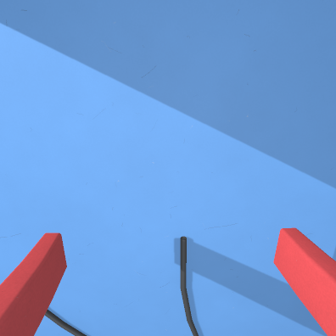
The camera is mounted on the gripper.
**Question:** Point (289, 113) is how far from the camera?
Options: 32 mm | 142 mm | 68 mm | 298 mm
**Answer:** 142 mm

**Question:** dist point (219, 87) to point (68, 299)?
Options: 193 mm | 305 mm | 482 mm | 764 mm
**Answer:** 193 mm

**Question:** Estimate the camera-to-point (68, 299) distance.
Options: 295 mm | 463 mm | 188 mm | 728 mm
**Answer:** 188 mm

